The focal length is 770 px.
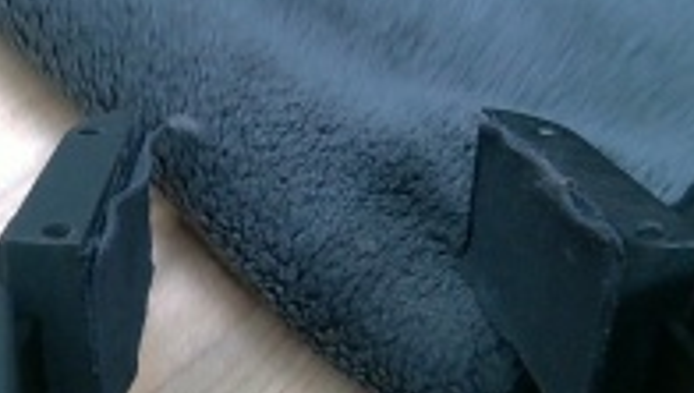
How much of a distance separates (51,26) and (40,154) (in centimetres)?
2.3

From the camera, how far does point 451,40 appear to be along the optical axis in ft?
0.481

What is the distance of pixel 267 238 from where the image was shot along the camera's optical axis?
0.346 feet

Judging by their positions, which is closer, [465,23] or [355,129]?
[355,129]

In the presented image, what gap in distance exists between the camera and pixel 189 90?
116mm

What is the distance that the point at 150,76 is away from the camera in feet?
0.379

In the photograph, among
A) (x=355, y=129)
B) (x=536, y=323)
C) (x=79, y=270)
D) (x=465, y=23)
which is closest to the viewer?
(x=79, y=270)

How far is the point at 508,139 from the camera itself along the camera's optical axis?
0.097 meters

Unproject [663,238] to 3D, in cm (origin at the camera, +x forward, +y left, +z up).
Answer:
(7.5, -2.8, -0.4)

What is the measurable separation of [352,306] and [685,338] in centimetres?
4.1

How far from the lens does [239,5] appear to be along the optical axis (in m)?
0.132

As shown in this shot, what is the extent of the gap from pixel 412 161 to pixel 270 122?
22 millimetres

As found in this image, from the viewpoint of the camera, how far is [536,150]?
3.65 inches

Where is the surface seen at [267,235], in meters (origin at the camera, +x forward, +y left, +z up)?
(0.106, 0.011, -0.005)

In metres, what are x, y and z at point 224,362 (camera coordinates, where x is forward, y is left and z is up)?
(0.101, 0.016, -0.022)

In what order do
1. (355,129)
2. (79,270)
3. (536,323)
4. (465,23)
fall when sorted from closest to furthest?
(79,270), (536,323), (355,129), (465,23)

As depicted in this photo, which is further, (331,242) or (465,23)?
(465,23)

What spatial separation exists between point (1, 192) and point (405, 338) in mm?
58

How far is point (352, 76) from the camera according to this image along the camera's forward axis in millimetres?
129

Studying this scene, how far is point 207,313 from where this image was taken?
0.333 ft
